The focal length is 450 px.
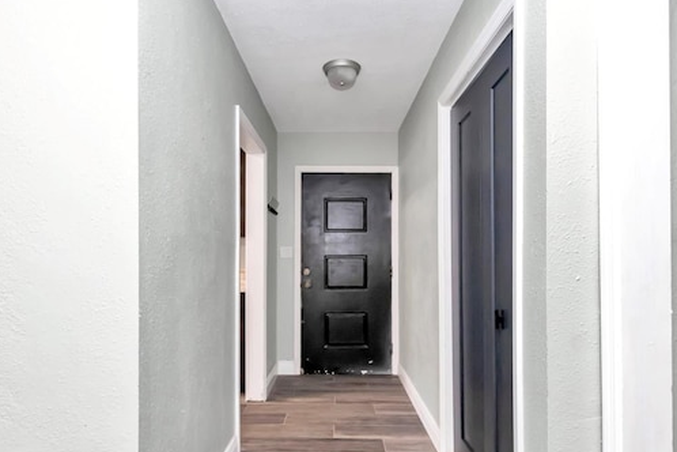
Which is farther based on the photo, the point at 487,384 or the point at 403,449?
the point at 403,449

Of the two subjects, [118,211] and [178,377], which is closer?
[118,211]

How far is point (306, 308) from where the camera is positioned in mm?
4243

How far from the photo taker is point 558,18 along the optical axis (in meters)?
1.28

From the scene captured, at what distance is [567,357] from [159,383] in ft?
4.03

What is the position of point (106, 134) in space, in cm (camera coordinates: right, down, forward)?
(-66, -26, 132)

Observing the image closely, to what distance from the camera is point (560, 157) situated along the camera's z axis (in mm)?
1250

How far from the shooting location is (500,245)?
1.74 m

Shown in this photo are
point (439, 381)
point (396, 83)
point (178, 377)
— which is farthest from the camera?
point (396, 83)

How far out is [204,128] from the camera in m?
1.96

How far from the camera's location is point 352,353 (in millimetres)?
4205

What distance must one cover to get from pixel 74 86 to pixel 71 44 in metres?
0.12

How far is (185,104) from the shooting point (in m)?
1.72

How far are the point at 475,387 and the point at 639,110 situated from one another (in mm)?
1348

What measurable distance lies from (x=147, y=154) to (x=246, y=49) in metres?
1.43

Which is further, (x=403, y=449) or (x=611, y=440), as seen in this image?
(x=403, y=449)

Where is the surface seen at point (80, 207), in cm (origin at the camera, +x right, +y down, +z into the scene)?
(-74, -5, 131)

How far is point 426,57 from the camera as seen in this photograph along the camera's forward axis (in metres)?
2.68

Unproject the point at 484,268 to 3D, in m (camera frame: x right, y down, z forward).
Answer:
(0.63, 0.19, 1.93)

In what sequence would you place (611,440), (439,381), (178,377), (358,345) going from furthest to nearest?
(358,345) → (439,381) → (178,377) → (611,440)

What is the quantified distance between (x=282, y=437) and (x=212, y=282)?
1238 mm

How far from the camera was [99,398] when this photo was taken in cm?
129

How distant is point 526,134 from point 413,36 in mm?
1258
